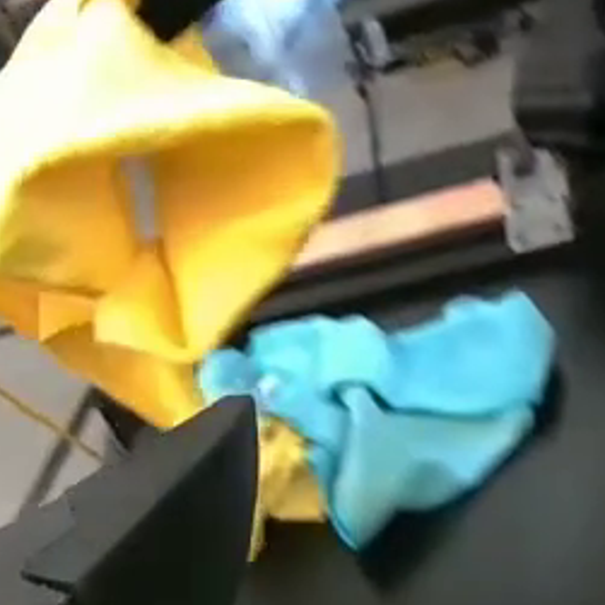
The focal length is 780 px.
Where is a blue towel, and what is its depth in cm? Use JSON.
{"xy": [410, 401], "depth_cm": 48.8}
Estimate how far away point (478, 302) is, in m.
0.623
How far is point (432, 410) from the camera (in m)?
0.492
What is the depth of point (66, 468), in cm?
204.8
